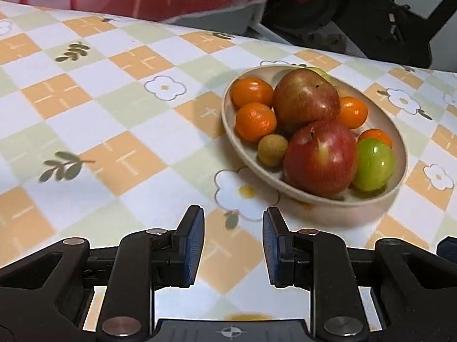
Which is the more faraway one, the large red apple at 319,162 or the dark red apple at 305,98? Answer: dark red apple
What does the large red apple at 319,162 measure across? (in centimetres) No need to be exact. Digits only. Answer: 6
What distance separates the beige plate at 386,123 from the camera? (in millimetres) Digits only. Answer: 399
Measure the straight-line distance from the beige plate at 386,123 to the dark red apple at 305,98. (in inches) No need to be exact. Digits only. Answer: 5
